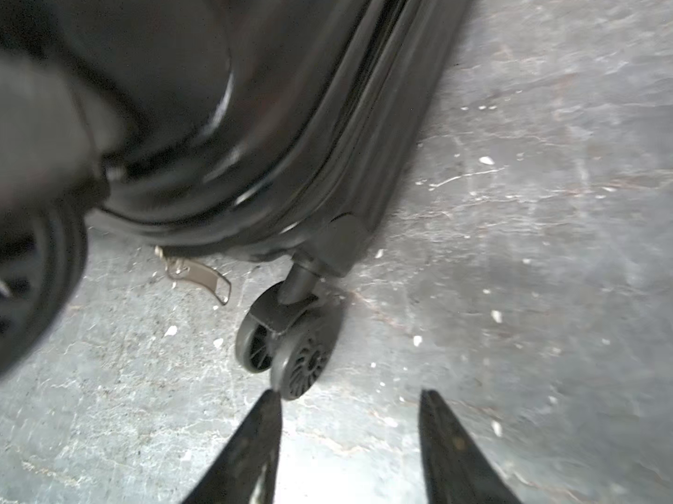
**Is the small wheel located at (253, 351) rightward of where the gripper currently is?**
nope

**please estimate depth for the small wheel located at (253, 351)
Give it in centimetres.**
roughly 17.4 centimeters

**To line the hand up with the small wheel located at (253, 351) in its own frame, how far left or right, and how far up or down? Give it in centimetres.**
left 5.8 centimeters, down 4.9 centimeters

